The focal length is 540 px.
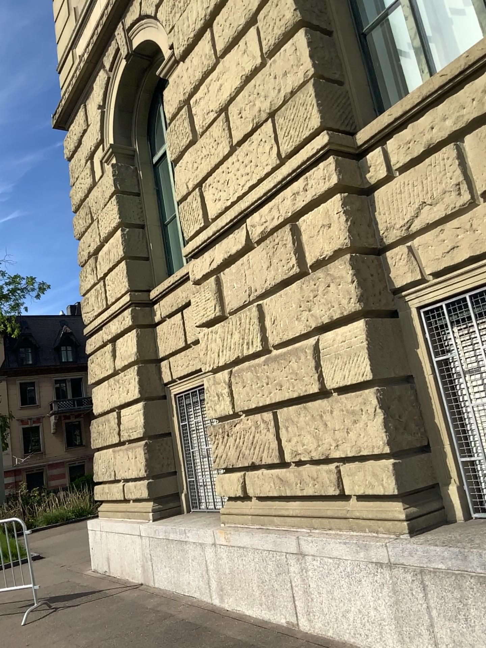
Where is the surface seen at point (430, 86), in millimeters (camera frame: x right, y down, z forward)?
(1334, -1635, 3822)

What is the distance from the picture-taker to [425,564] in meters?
3.36

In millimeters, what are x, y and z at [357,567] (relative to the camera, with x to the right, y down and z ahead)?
(803, 1743, 3766)

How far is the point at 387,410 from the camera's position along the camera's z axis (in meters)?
3.86

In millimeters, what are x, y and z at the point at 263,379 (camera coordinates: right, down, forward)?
(192, 561, 4832)

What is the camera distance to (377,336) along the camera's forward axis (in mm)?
3973

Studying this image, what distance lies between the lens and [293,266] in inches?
181

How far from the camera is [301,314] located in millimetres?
4465

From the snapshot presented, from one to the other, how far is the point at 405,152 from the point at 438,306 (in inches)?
46.3

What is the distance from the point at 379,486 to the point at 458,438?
0.66m

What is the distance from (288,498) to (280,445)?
44cm

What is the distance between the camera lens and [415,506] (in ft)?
12.0

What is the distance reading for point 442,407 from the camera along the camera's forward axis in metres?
3.92

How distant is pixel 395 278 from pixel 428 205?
0.59 meters

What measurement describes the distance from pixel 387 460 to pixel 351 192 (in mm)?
2065

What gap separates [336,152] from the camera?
4.36 metres

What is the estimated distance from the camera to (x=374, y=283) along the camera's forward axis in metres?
4.04
